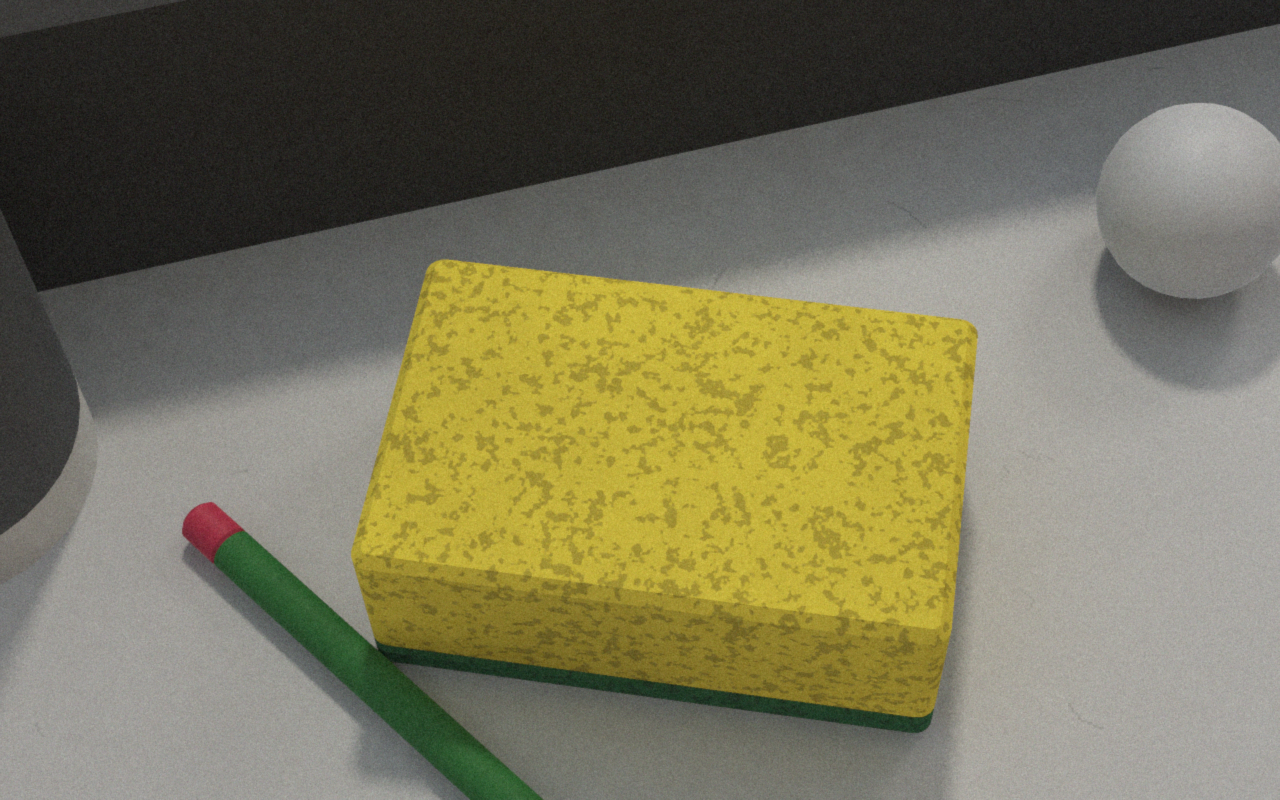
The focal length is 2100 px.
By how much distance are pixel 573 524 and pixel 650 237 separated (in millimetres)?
102

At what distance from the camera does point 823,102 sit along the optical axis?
0.464 meters

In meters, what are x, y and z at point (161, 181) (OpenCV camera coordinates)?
(-0.098, -0.045, 0.430)

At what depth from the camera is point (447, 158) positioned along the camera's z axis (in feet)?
1.466

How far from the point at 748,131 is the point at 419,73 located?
80 millimetres

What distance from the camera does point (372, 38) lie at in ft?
1.352

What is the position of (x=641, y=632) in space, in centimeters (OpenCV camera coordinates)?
(0.0, 4.1, 37.0)

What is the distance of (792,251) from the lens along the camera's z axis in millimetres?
450

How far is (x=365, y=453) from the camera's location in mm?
424

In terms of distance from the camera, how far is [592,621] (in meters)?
0.370

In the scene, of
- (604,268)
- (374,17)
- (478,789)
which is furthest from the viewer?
(604,268)

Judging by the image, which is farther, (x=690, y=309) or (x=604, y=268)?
(x=604, y=268)

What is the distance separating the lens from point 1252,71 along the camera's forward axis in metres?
0.475

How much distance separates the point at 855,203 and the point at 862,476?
3.98 inches

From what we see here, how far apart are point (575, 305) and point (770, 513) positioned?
58mm

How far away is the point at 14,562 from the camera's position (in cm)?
40.8

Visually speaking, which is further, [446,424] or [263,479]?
[263,479]
